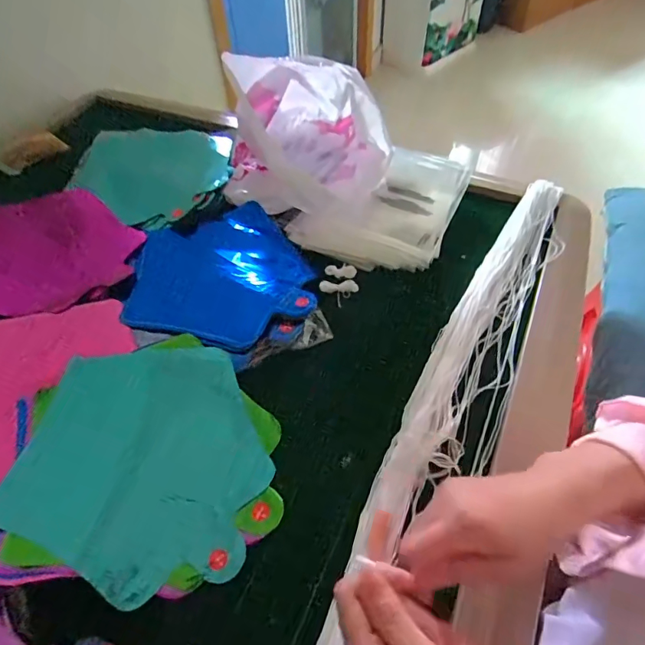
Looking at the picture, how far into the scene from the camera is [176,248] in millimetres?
608

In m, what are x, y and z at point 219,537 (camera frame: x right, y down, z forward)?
(-0.089, 0.185, 0.388)

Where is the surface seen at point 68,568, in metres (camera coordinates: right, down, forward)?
(-0.199, 0.192, 0.353)

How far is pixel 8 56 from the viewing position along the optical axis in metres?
1.67

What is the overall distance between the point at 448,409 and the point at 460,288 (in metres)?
0.18

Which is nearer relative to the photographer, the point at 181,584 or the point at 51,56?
the point at 181,584

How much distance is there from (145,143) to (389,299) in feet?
1.72

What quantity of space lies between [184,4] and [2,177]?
43.22 inches

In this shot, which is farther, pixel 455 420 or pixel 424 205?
pixel 424 205

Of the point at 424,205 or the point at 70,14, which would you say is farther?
the point at 70,14

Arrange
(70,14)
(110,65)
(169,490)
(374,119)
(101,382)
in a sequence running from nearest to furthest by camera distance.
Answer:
(169,490) < (101,382) < (374,119) < (70,14) < (110,65)

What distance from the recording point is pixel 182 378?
46.7 centimetres

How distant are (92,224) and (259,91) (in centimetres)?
29.5

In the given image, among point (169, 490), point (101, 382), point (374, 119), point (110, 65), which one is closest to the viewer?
point (169, 490)

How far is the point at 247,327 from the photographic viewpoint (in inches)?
20.15

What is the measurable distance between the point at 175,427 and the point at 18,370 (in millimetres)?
193

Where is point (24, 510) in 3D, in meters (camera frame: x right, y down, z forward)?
(-0.248, 0.157, 0.375)

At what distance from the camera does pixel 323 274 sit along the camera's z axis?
576mm

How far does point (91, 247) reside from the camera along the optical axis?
23.64 inches

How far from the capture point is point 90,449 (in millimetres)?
417

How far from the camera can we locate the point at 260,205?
643 millimetres

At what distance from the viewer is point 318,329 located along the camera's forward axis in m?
0.53

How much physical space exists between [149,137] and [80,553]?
667mm
